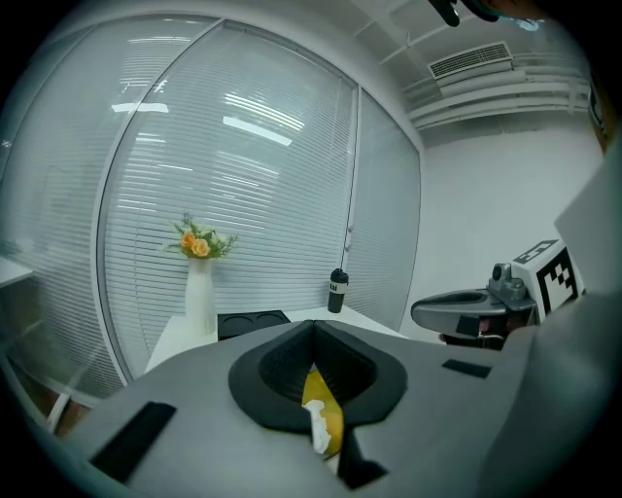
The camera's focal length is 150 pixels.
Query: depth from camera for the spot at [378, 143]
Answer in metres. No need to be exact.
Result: Around 0.91 metres.
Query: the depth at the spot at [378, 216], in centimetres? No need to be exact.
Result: Around 93 centimetres.
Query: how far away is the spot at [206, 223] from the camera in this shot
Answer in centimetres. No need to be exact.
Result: Around 44 centimetres.
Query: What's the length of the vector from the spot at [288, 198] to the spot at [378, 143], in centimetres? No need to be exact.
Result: Around 89 centimetres.
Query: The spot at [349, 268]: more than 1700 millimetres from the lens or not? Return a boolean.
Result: False
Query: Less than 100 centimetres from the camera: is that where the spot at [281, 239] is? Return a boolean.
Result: True
